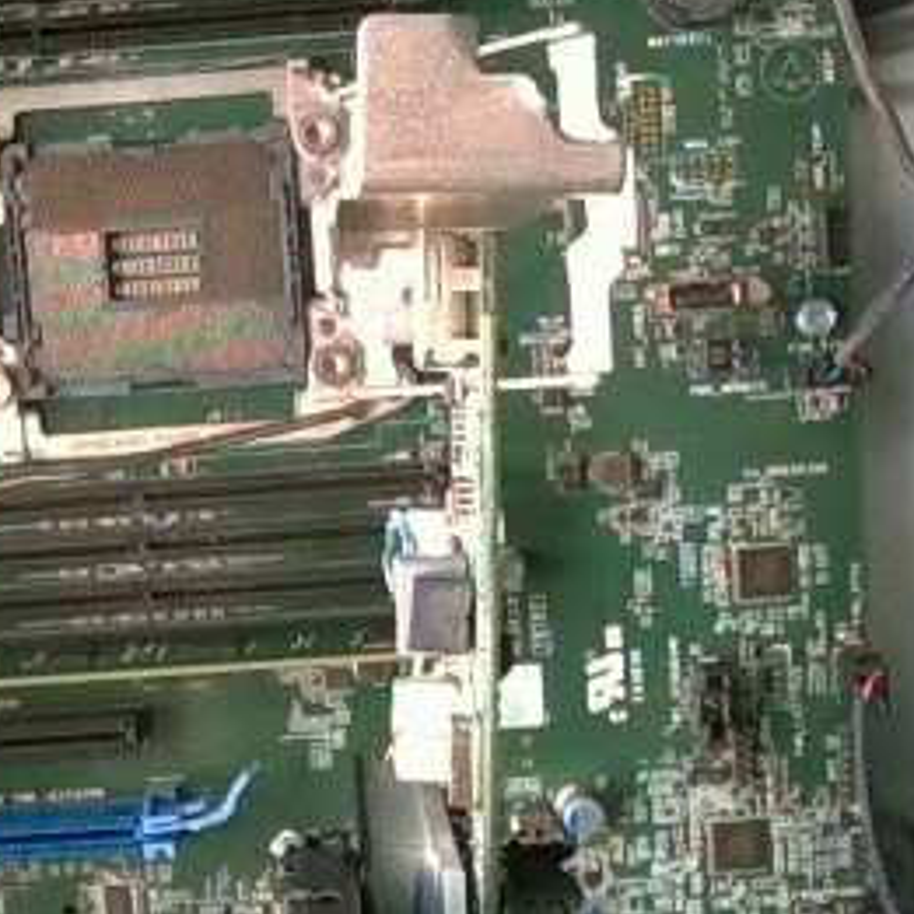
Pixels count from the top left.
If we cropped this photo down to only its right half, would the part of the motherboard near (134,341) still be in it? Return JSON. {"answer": "no"}
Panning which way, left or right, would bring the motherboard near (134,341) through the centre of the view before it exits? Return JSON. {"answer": "left"}
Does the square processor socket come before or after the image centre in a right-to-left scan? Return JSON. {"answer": "after"}
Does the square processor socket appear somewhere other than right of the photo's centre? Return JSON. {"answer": "yes"}
